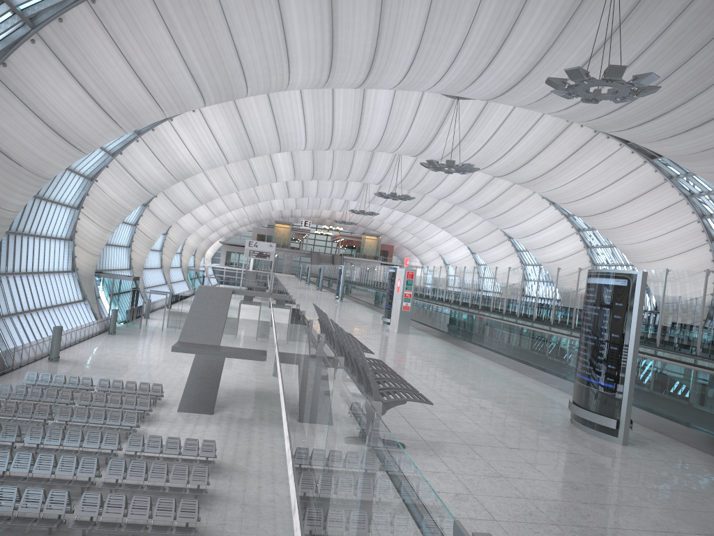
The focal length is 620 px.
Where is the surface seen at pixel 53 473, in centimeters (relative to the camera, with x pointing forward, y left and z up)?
(1628, 799, -541)

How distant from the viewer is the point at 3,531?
13401 millimetres

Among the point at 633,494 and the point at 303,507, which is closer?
the point at 303,507

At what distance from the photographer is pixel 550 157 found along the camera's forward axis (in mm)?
46686

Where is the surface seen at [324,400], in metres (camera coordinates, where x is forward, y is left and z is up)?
(3.18, 0.17, -0.68)

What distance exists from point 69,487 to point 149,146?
30.2 metres

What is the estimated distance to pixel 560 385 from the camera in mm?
10149

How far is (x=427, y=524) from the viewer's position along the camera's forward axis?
1.24 metres

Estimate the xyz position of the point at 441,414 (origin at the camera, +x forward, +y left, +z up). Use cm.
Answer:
(710, -97, -168)

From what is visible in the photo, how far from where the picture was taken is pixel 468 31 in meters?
26.8

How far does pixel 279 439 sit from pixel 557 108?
76.1 ft

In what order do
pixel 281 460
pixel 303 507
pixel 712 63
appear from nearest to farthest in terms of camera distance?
pixel 303 507 → pixel 281 460 → pixel 712 63

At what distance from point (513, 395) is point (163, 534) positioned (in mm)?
9454

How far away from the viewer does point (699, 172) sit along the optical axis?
36754 millimetres

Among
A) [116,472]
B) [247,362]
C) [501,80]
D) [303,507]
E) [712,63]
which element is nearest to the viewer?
[303,507]

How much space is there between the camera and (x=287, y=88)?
31956 mm

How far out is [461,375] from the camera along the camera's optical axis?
1041 cm

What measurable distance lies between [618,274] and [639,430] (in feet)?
6.95

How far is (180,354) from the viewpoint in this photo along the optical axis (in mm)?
39644

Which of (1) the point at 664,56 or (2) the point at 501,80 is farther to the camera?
(2) the point at 501,80

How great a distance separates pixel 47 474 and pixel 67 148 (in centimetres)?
1625

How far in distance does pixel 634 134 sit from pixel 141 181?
32.6 m

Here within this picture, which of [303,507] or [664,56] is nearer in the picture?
[303,507]
